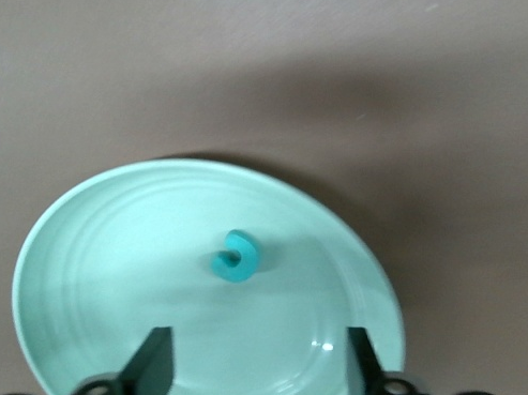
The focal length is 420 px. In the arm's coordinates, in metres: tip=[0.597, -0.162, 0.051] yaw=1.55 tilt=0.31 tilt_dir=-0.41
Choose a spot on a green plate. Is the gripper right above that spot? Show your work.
Green plate: pixel (114, 262)
Spot straight below the gripper: (275, 277)
Error right in the picture ~ -0.084 m
Error up in the picture ~ 0.005 m
Picture right, in the arm's axes = (cos(yaw), sin(yaw)) = (cos(1.55), sin(1.55)) = (0.021, 1.000)
Picture up, in the arm's axes = (-sin(yaw), cos(yaw)) = (-1.000, 0.021)
Move = error right * picture right + error up * picture up = -0.084 * (0.021, 1.000) + 0.005 * (-1.000, 0.021) = (-0.007, -0.084) m
Goal = tip + move = (0.597, -0.162) + (-0.007, -0.084) = (0.590, -0.246) m
Distance to move = sqrt((-0.007)**2 + (-0.084)**2) = 0.084 m
Lined up (within 0.02 m)? 0.084 >= 0.02, so no
